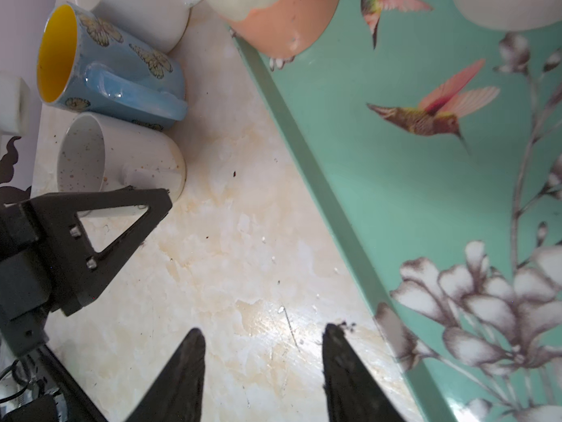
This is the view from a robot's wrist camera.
- end effector lateral offset to the tray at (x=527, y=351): Right by 15 centimeters
- finger alignment to the handle at (x=160, y=103): Left by 8 centimeters / up by 4 centimeters
- shift to point the jaws at the mug at (x=104, y=73): Left by 12 centimeters / up by 6 centimeters
- viewer distance to the handle at (x=160, y=103): 23 centimeters
